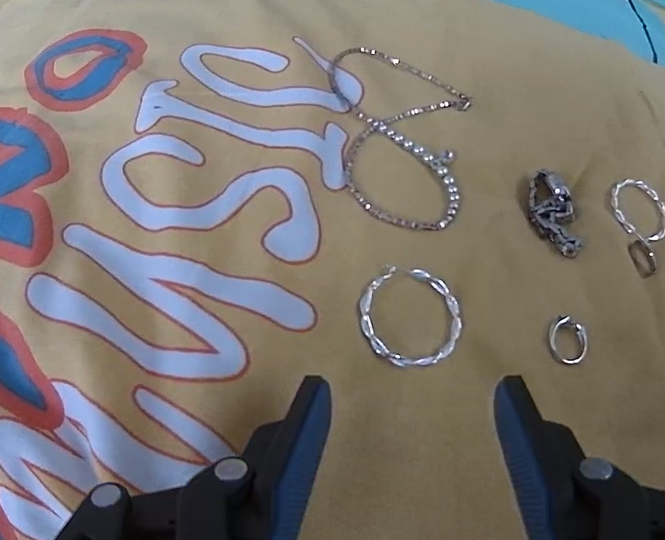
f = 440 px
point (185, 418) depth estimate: 12.9 cm
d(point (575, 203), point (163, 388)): 19.9 cm
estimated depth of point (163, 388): 13.3 cm
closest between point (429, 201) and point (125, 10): Point (429, 201)
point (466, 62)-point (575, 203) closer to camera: Point (575, 203)
